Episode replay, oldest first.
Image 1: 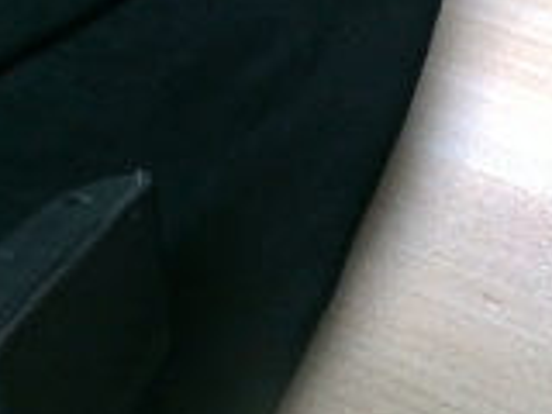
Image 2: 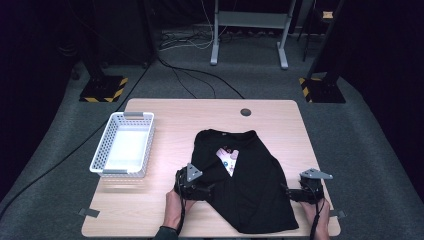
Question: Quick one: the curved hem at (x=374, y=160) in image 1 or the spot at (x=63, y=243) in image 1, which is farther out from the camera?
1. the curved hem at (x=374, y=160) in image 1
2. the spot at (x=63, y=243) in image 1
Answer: 1.

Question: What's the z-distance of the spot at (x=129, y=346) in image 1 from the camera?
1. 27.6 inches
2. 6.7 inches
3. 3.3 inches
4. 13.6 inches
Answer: 3.

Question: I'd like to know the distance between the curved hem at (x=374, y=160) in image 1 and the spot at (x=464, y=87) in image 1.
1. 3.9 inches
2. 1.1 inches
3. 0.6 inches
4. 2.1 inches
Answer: 2.

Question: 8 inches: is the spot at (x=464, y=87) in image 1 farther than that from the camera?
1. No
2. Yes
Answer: 1.

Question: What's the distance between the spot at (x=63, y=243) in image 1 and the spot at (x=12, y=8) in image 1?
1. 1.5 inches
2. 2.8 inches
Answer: 2.

